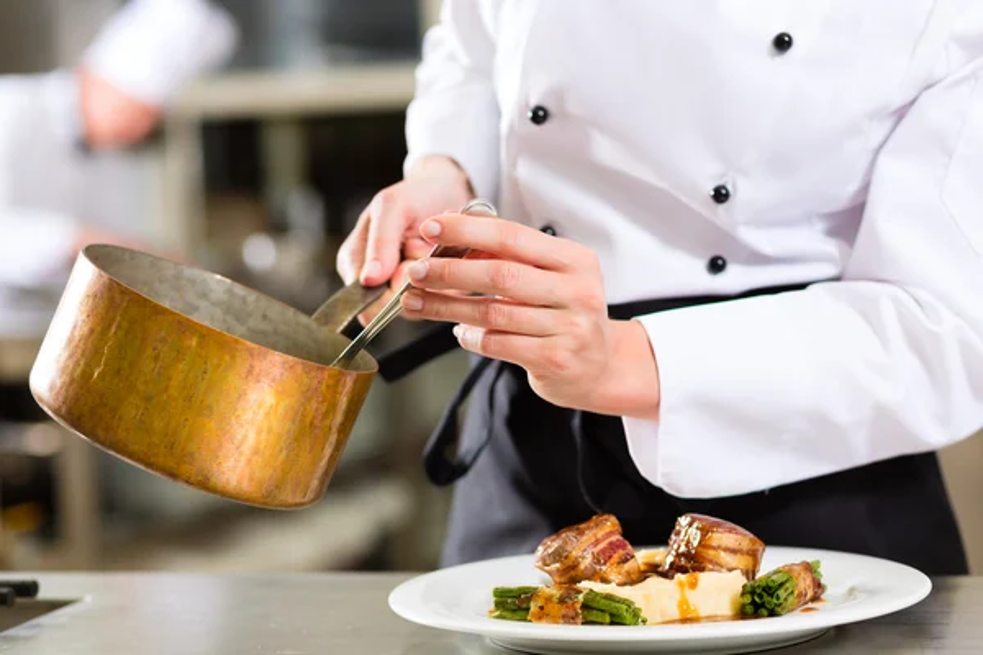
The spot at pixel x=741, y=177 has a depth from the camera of 1.37 m.
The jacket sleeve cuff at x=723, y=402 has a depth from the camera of 1.28 m.
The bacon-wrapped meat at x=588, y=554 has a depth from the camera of 1.18 m.
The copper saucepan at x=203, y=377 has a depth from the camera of 1.09 m.
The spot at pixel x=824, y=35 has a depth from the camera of 1.34 m.
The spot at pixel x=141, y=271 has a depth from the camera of 1.23 m.
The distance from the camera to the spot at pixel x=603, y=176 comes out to 1.42 m.
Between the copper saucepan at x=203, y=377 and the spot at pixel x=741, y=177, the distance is 0.44 m.
